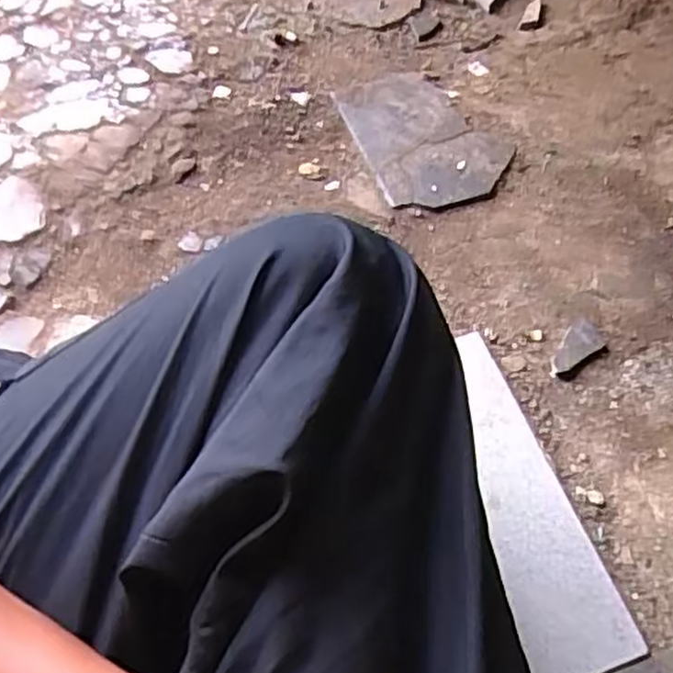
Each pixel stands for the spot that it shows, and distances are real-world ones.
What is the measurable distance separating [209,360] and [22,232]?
0.45m

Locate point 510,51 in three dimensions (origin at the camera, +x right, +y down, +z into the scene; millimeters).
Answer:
(191, -312, 806)

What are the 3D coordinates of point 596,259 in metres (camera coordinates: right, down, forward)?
(0.228, -0.068, 0.641)

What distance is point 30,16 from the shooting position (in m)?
0.87

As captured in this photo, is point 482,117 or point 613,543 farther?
point 482,117

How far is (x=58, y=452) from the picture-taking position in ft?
1.13

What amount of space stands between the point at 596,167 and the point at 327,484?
527 mm

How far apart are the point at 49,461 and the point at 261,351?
0.378 feet

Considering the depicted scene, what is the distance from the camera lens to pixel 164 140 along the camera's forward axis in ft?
2.47

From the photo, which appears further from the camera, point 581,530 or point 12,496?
point 581,530

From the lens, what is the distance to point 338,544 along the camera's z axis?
0.29m

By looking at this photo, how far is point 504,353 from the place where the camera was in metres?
0.59

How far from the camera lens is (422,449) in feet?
1.08

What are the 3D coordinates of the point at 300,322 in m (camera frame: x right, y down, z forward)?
(-0.015, -0.006, 0.310)

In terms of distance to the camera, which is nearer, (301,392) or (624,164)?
(301,392)

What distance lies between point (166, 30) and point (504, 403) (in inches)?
23.08

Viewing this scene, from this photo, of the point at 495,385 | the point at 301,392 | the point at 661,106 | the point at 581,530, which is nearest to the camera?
the point at 301,392

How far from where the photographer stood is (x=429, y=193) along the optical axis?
27.24 inches

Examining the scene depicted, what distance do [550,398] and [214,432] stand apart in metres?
0.35

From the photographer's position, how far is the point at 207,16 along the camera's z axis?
86.6cm

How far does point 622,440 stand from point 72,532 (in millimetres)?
394

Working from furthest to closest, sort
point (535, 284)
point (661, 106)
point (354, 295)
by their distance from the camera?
point (661, 106) → point (535, 284) → point (354, 295)

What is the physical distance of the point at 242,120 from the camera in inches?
30.19
